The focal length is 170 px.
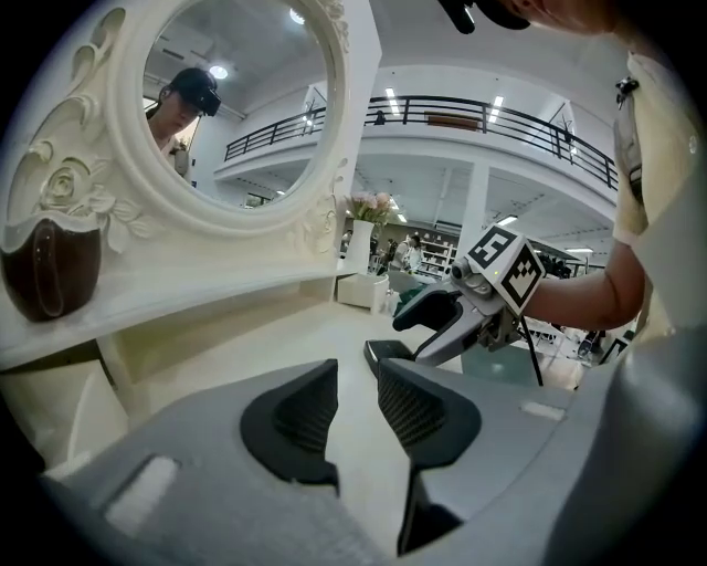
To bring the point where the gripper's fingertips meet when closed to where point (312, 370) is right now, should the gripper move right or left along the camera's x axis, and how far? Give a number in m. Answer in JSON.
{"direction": "left", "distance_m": 0.034}

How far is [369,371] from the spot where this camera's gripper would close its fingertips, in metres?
0.121

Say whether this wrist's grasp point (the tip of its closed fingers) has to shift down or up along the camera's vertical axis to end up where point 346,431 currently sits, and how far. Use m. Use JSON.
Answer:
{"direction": "down", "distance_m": 0.086}

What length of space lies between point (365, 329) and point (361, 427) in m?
0.195

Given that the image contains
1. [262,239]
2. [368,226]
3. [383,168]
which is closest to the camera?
[262,239]

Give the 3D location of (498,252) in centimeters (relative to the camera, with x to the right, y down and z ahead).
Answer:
(15.6, -2.9, 14.8)

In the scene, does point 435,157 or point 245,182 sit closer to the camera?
point 435,157

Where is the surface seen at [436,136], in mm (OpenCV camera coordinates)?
(1151, -2027, 1796)

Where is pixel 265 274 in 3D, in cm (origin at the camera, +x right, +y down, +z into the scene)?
(-14.0, -0.7, 24.2)

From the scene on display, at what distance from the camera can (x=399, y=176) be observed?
10.312 feet

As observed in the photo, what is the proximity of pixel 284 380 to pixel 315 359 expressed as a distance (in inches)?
5.82

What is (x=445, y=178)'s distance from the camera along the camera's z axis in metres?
2.607

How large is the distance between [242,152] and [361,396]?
5.892 m

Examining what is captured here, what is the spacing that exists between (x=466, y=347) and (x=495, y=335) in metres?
0.055

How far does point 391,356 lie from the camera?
0.216m

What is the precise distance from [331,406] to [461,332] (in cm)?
14.8

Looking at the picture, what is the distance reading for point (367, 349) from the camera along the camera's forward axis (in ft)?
0.763

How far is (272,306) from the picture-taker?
0.332 metres

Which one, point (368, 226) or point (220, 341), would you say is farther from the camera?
point (368, 226)

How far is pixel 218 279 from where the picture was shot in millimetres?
183

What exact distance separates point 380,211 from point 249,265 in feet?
1.538

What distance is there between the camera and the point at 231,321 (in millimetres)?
243

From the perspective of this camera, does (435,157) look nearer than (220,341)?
No

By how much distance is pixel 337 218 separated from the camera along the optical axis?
53.8cm

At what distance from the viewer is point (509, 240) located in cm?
14.0

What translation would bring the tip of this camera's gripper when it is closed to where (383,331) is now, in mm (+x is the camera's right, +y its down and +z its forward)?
(49, 51, 214)

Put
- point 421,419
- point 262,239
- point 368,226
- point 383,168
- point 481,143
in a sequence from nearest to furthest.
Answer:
point 421,419 < point 262,239 < point 368,226 < point 481,143 < point 383,168
